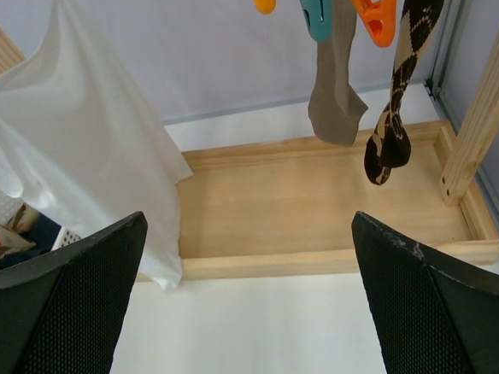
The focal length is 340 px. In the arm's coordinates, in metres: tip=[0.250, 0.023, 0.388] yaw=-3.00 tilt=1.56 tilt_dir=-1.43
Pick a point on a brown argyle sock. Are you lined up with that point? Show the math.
Brown argyle sock: at (403, 84)
Spot straight below the gripper: (312, 364)
Gap right in the image ≈ 0.118 m
Gap up in the image ≈ 0.158 m
Image right, in the arm's axes = (cos(yaw), sin(yaw)) = (cos(-3.00), sin(-3.00)) = (-0.990, -0.141)
Image up, in the arm's axes = (-sin(yaw), cos(yaw)) = (0.141, -0.990)
Move = gap right · image right + gap up · image up = 0.118 · (-0.990, -0.141) + 0.158 · (0.141, -0.990) = (-0.095, -0.173) m
Target = tip + move = (0.250, 0.023) + (-0.095, -0.173) = (0.155, -0.150) m
Distance to move = √((-0.095)² + (-0.173)²) = 0.197 m
Lined up (within 0.02 m)? 0.197 ≥ 0.02, so no
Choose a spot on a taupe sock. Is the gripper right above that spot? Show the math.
Taupe sock: at (335, 92)
Spot straight below the gripper: (312, 364)
Gap right in the image ≈ 0.070 m
Gap up in the image ≈ 0.231 m
Image right, in the arm's axes = (cos(yaw), sin(yaw)) = (cos(-3.00), sin(-3.00)) = (-0.990, -0.141)
Image up, in the arm's axes = (-sin(yaw), cos(yaw)) = (0.141, -0.990)
Move = gap right · image right + gap up · image up = 0.070 · (-0.990, -0.141) + 0.231 · (0.141, -0.990) = (-0.037, -0.239) m
Target = tip + move = (0.250, 0.023) + (-0.037, -0.239) = (0.213, -0.216) m
Distance to move = √((-0.037)² + (-0.239)²) = 0.242 m
Lined up (within 0.02 m)? 0.242 ≥ 0.02, so no
